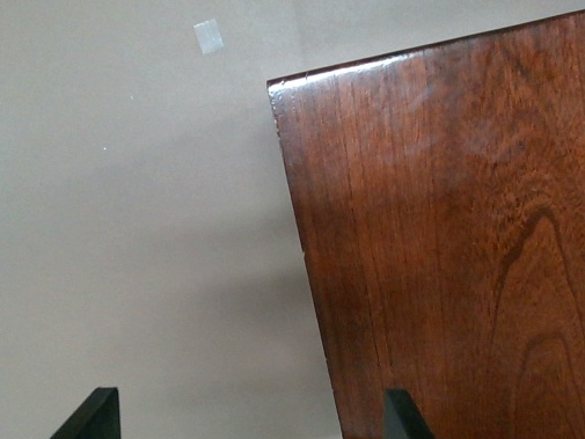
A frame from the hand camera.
Q: For this image, is the camera closer to the box @ x=485, y=261 or not, when compared with the spot at pixel x=167, y=242?
A: Yes
Q: does the camera sit more than 200 mm from the spot at pixel x=375, y=368
A: Yes
Q: What's the 3D distance the box @ x=485, y=261 to the spot at pixel x=168, y=206? No need to be exact.
A: Approx. 340 mm
Q: What depth does the camera see the spot at pixel x=286, y=307 at? No need to be exact.
A: Approx. 529 mm
Q: From where this photo was taken, how far away is the spot at pixel x=125, y=36? No need to be exact.
A: Approx. 464 mm
Q: Please report the distance between the lens and the spot at pixel x=168, y=206. No need to be exact.
A: Approx. 503 mm
Q: Determine whether the spot at pixel x=485, y=1 is located at a distance greater than 790 mm from the camera.
A: No
